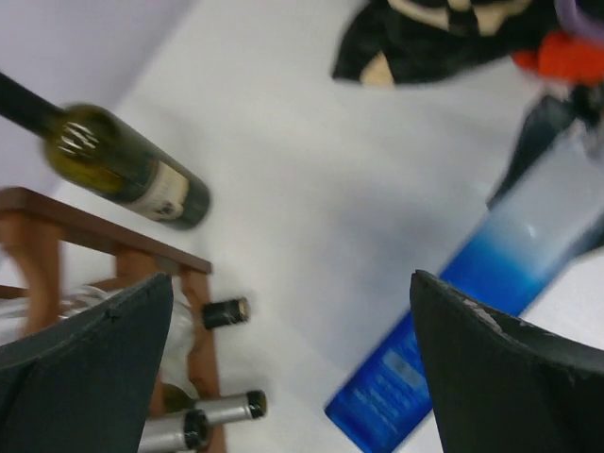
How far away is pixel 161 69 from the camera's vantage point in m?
0.608

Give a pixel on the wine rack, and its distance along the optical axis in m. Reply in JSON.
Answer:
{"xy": [30, 250], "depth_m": 0.259}

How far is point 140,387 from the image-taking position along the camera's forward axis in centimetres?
11.5

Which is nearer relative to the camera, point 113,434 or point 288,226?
point 113,434

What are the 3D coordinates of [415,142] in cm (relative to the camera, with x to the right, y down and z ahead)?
(13.1, -9.7, 47.2)

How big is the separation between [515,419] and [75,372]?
8.7 centimetres

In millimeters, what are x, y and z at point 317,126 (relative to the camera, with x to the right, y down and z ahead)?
(19, -124, 511)

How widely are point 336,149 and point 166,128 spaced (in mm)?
251

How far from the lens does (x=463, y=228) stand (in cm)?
43.2

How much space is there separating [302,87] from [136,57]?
0.907 ft

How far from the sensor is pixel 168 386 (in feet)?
1.420

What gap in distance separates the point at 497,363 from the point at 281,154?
451 millimetres

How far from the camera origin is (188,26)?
2.024 ft

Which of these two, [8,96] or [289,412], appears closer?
[8,96]

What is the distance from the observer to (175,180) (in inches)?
17.31

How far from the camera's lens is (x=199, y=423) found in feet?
1.012

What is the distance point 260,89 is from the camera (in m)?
0.549

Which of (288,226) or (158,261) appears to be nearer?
(158,261)
